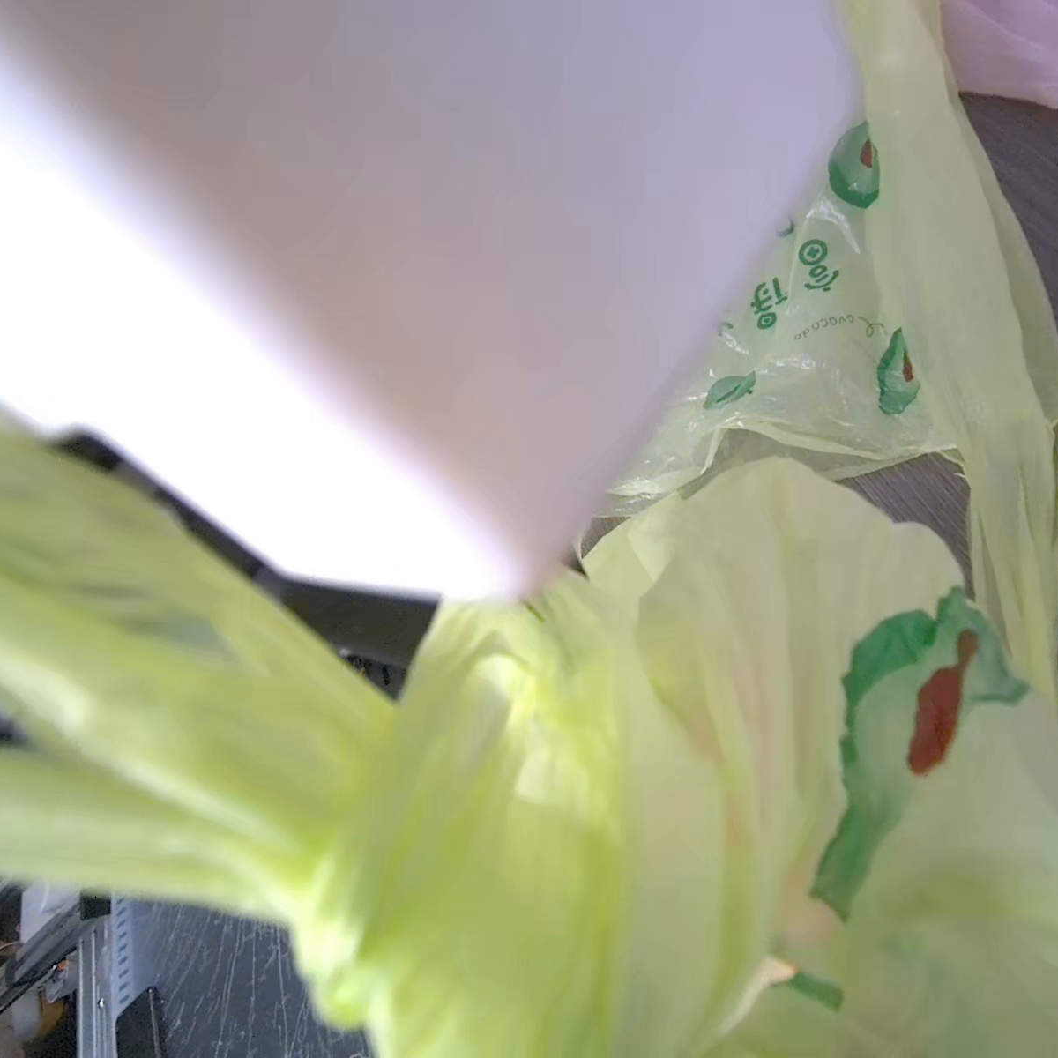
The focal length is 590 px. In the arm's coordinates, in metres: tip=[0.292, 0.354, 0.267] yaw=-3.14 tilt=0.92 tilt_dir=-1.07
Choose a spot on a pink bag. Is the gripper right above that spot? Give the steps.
Pink bag: at (1056, 53)
Going straight down, the gripper lands at: (852, 782)
Gap right in the picture ≈ 0.137 m
Gap up in the picture ≈ 0.323 m
Picture right, in the arm's axes = (cos(yaw), sin(yaw)) = (cos(-3.14), sin(-3.14)) = (-1.000, -0.002)
Picture up, in the arm's axes = (-sin(yaw), cos(yaw)) = (0.002, -1.000)
Move = gap right · picture right + gap up · picture up = 0.137 · (-1.000, -0.002) + 0.323 · (0.002, -1.000) = (-0.136, -0.323) m
Target = tip + move = (0.292, 0.354) + (-0.136, -0.323) = (0.156, 0.031) m
Distance to move = √((-0.136)² + (-0.323)²) = 0.350 m
Lined up (within 0.02 m)? 0.350 ≥ 0.02, so no
